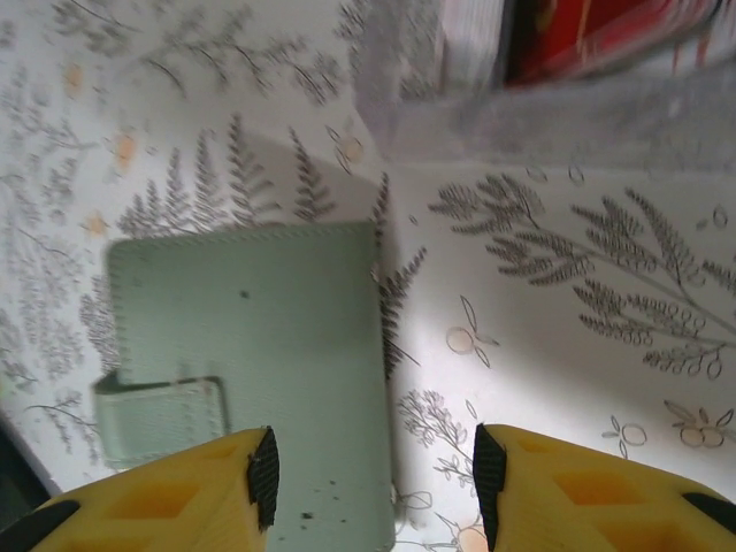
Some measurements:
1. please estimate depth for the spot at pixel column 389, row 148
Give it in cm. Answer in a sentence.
The spot at pixel column 389, row 148 lies at roughly 14.8 cm from the camera.
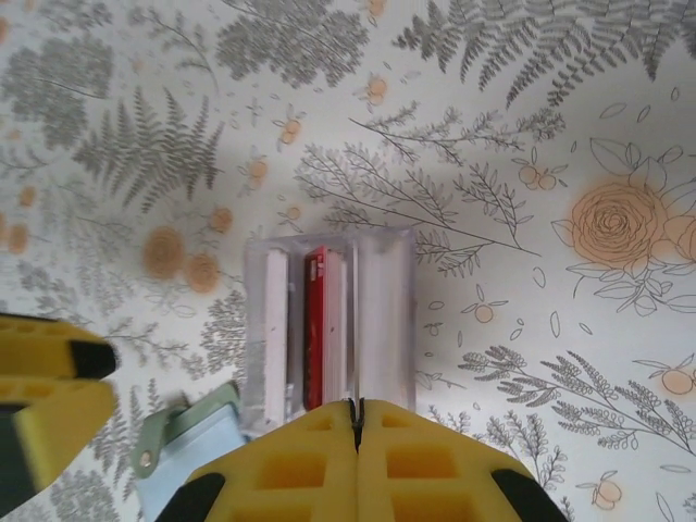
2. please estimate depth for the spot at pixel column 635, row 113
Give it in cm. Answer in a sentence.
The spot at pixel column 635, row 113 lies at roughly 20.8 cm from the camera.
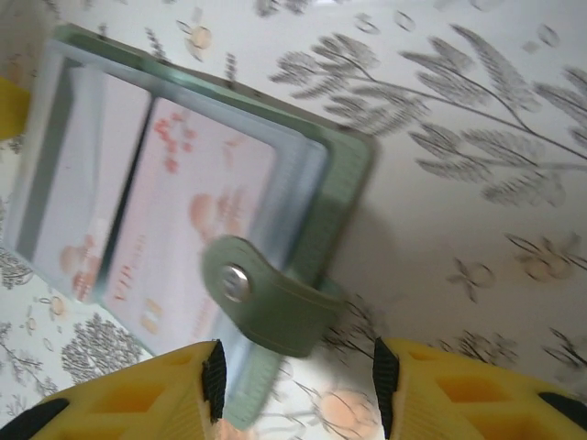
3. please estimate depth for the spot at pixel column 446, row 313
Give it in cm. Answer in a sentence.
The spot at pixel column 446, row 313 lies at roughly 9.5 cm from the camera.
